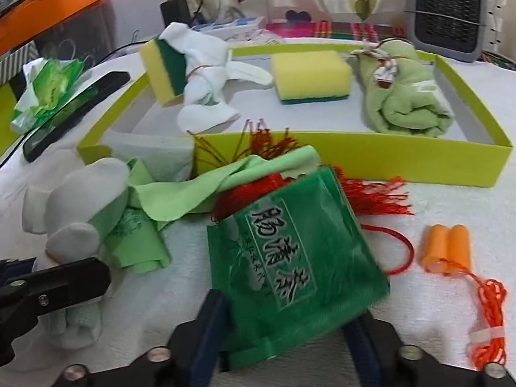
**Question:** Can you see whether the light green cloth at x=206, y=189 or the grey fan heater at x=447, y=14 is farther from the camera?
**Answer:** The grey fan heater is farther.

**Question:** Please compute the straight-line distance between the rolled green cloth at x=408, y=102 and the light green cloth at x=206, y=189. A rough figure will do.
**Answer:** 0.12 meters

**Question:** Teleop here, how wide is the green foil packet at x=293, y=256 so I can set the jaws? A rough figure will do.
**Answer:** Around 0.06 meters, I'd say.

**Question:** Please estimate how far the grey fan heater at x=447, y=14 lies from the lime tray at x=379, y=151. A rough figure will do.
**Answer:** My estimate is 0.32 meters.

